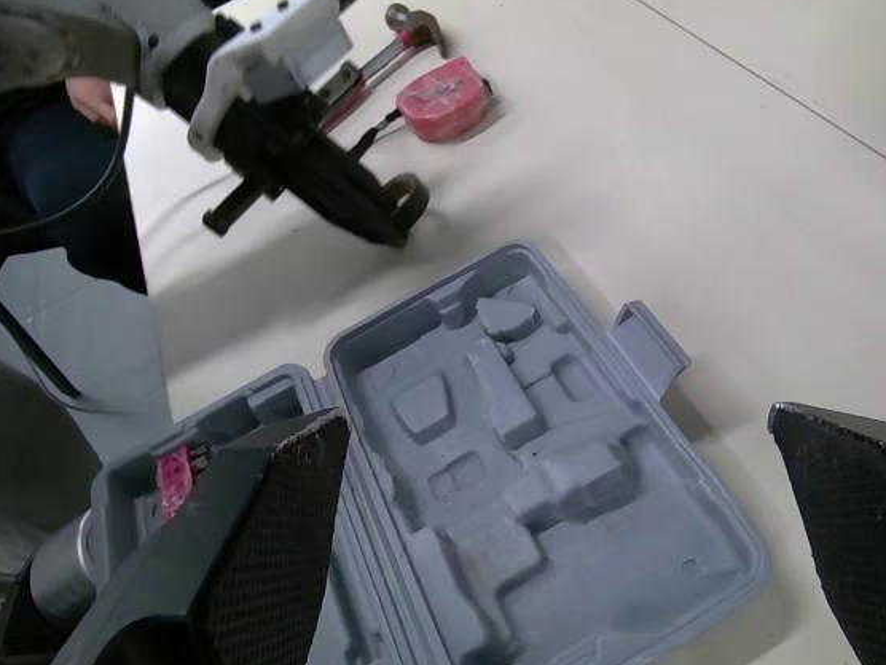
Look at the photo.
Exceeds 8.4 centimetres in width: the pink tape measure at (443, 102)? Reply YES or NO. NO.
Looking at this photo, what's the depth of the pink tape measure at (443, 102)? Seen from the camera, the pink tape measure at (443, 102) lies at a depth of 40.5 centimetres.
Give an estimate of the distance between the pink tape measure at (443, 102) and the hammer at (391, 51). The segment joining the pink tape measure at (443, 102) and the hammer at (391, 51) has a length of 10.6 centimetres.
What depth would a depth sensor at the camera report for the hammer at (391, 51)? In camera coordinates, the hammer at (391, 51) has a depth of 47.1 centimetres.
